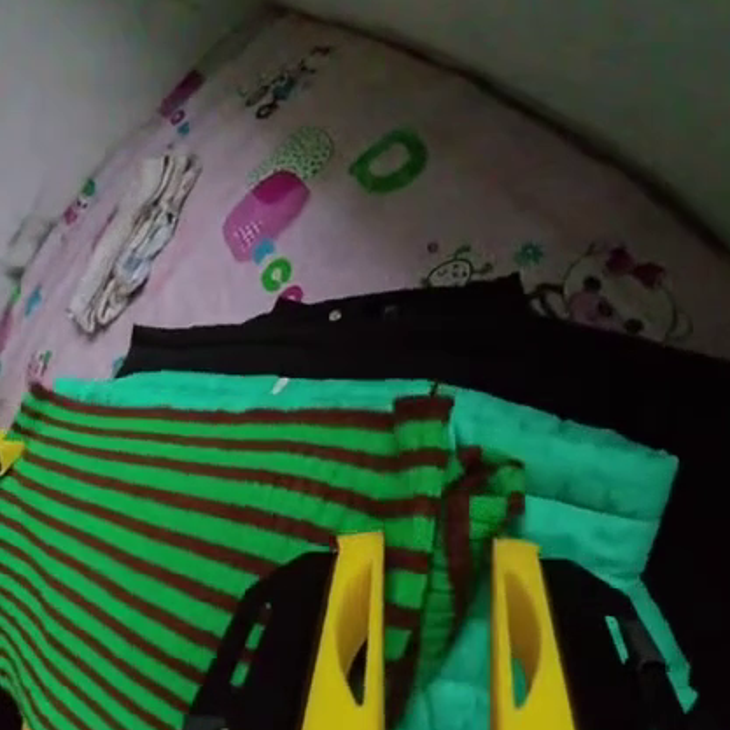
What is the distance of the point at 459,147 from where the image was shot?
0.477 metres

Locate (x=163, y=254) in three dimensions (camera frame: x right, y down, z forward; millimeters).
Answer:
(-285, -169, 698)

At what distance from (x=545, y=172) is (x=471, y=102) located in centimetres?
14.6

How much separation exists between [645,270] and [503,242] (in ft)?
0.385

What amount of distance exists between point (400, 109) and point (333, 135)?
8.6 cm

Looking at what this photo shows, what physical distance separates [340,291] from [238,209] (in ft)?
0.819

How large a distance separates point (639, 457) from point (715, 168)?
23.8cm

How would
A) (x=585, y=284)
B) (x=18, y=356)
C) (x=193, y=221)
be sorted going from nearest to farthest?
(x=585, y=284) < (x=193, y=221) < (x=18, y=356)

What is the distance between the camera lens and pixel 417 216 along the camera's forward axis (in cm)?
46.5

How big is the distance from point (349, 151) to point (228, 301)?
21.4cm

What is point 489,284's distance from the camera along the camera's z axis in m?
0.390

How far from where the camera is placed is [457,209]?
17.48 inches

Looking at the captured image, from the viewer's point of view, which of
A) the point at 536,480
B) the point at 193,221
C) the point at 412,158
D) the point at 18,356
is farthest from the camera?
the point at 18,356

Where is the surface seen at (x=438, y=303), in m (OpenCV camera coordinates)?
(0.057, -0.050, 0.401)

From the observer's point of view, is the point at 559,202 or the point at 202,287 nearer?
the point at 559,202

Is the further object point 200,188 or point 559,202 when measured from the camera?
point 200,188

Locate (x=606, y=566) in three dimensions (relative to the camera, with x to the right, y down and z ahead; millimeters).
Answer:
(83, 66, 145)

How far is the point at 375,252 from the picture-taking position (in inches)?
18.59

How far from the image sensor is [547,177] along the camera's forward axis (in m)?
0.410

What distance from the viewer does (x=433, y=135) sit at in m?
0.504

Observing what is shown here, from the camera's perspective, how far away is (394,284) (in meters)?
0.443

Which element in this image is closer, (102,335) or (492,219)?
(492,219)

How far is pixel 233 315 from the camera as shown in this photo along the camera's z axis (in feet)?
1.801
